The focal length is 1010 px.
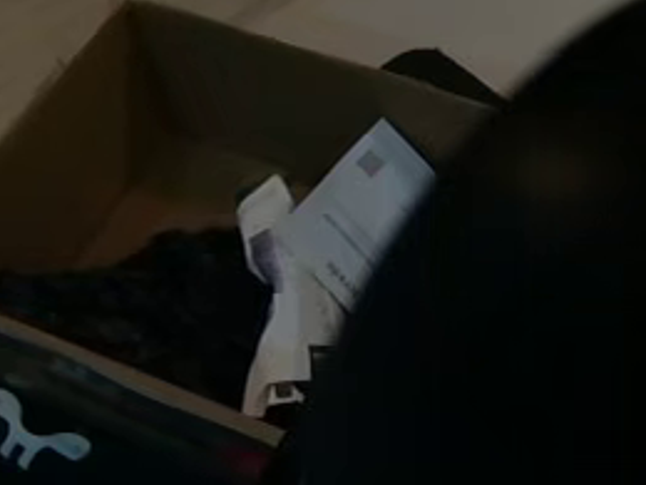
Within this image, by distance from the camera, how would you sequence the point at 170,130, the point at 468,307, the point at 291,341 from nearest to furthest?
the point at 468,307
the point at 291,341
the point at 170,130

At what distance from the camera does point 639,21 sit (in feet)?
0.31

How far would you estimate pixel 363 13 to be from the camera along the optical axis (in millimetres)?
952

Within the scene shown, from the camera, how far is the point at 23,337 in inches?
23.56

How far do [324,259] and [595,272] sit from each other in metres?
0.61

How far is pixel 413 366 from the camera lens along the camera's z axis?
0.299 ft

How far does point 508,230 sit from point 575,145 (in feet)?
0.03

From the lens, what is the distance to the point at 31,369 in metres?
0.66

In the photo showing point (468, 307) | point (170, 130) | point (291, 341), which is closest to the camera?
point (468, 307)

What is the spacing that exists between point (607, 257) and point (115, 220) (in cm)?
74.8

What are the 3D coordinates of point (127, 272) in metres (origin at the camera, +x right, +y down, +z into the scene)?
(-0.133, 0.021, 0.708)

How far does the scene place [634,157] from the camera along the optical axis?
87 mm

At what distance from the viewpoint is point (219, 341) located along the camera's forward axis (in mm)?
682

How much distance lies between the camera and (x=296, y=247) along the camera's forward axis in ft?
2.27

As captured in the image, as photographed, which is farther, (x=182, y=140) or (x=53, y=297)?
(x=182, y=140)

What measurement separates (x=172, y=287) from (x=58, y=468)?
5.49 inches

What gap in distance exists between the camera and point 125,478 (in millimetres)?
694

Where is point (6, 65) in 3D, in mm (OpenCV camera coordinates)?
(-291, -162, 946)

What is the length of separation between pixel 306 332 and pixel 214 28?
0.739ft

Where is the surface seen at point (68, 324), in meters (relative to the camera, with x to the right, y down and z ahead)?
(-0.163, 0.053, 0.670)

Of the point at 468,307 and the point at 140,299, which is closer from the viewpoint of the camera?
the point at 468,307

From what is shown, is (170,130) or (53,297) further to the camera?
(170,130)

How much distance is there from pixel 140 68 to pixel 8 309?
0.22m
